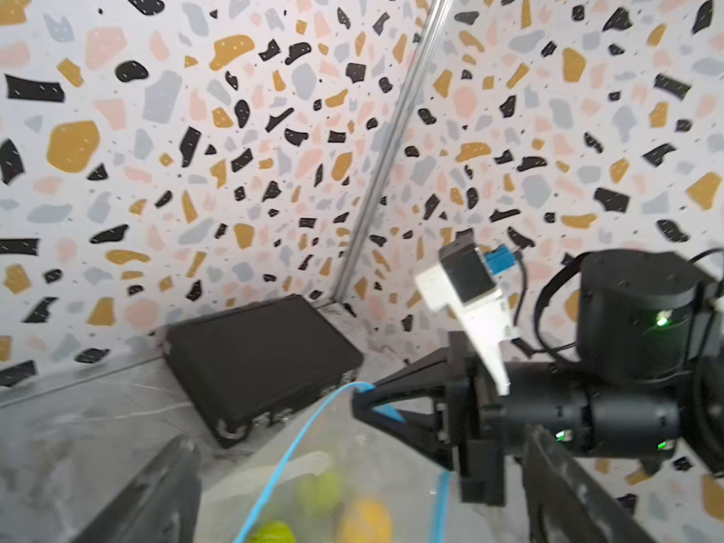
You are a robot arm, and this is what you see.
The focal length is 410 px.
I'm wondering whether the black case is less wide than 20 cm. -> no
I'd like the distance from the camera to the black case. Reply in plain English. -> Seen from the camera, the black case lies at a depth of 66.8 cm.
